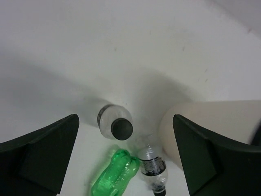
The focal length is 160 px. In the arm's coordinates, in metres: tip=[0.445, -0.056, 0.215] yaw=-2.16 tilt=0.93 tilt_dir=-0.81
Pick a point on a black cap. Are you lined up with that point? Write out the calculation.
Black cap: pixel (116, 124)
Where the gripper would land if lowered vertically: (106, 110)
Gap right in the image ≈ 0.007 m
Gap up in the image ≈ -0.018 m
Image right, in the arm's axes = (cos(yaw), sin(yaw)) = (cos(-2.16), sin(-2.16)) = (-0.556, -0.831)
Image up, in the arm's axes = (-sin(yaw), cos(yaw)) = (0.831, -0.556)
Move = gap right · image right + gap up · image up = 0.007 · (-0.556, -0.831) + (-0.018) · (0.831, -0.556) = (-0.019, 0.004) m
New position = tip + move = (0.445, -0.056) + (-0.019, 0.004) = (0.426, -0.052) m
Length of the move = √((-0.019)² + 0.004²) = 0.019 m
Lined up (within 0.02 m)? 0.019 < 0.02, so yes
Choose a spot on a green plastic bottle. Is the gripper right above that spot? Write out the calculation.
Green plastic bottle: pixel (114, 177)
Where the gripper would land if lowered vertically: (106, 110)
Gap right in the image ≈ 0.021 m
Gap up in the image ≈ -0.138 m
Image right, in the arm's axes = (cos(yaw), sin(yaw)) = (cos(-2.16), sin(-2.16)) = (-0.556, -0.831)
Image up, in the arm's axes = (-sin(yaw), cos(yaw)) = (0.831, -0.556)
Move = gap right · image right + gap up · image up = 0.021 · (-0.556, -0.831) + (-0.138) · (0.831, -0.556) = (-0.126, 0.059) m
New position = tip + move = (0.445, -0.056) + (-0.126, 0.059) = (0.319, 0.003) m
Length of the move = √((-0.126)² + 0.059²) = 0.139 m
Lined up (within 0.02 m)? 0.139 ≥ 0.02, so no
